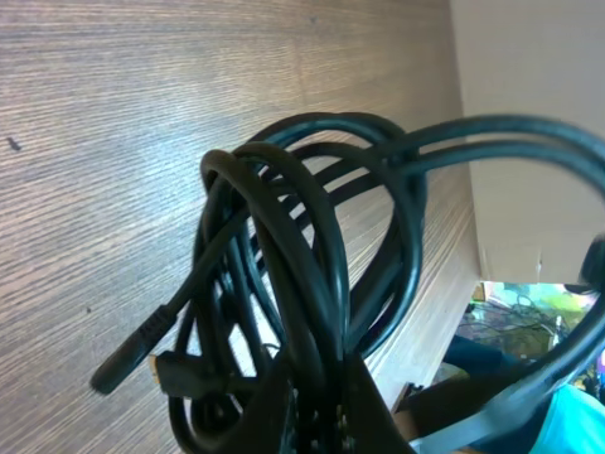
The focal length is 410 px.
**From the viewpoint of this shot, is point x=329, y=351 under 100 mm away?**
yes

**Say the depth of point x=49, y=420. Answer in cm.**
It's roughly 20.1 cm from the lens.

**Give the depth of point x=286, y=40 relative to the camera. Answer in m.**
About 0.340 m.

